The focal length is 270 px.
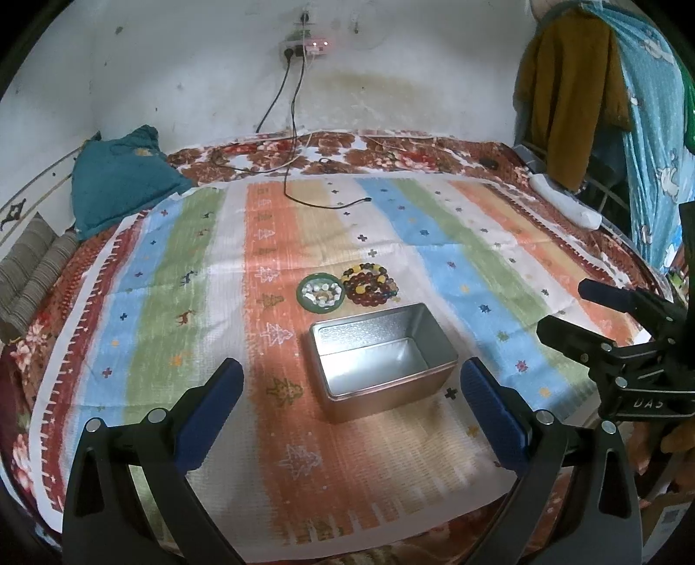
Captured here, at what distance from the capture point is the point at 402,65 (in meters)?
0.82

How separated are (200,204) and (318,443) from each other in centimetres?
62.7

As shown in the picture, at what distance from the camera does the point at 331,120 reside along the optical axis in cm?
94.7

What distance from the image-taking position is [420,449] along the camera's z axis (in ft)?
0.77

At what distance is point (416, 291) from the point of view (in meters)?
0.42

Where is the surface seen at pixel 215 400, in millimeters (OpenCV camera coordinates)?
(-50, 41, 82)

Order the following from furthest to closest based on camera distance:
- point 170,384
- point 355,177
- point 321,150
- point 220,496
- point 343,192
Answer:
point 321,150 > point 355,177 > point 343,192 > point 170,384 > point 220,496

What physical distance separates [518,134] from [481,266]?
3.993 feet

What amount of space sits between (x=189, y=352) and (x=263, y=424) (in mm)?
145

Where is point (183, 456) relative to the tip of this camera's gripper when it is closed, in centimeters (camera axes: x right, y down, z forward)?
(-4.9, 1.5, -7.6)

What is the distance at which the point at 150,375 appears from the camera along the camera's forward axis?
0.851 feet

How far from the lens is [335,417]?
246mm

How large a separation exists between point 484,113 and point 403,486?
1486mm

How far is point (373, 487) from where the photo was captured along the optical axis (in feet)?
0.66

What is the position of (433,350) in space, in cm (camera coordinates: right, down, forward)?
(9.6, 7.6, 29.9)

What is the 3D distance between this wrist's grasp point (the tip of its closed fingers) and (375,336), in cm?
19.8

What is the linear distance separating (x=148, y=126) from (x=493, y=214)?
4.377 feet

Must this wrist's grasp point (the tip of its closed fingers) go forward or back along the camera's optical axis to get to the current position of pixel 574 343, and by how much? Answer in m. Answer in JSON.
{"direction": "back", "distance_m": 0.029}

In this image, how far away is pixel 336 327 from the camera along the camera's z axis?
293mm

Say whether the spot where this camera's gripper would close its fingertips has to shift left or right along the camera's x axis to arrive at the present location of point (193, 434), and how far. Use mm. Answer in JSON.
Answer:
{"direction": "left", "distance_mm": 50}

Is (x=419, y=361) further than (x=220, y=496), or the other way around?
(x=419, y=361)

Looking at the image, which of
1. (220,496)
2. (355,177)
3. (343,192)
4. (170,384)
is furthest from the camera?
(355,177)

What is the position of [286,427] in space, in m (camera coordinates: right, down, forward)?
(-0.068, 0.146, 0.244)

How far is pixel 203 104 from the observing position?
0.74 metres

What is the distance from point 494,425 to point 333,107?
1.15 meters

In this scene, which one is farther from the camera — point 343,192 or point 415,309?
point 343,192

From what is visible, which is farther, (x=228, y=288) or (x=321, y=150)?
(x=321, y=150)
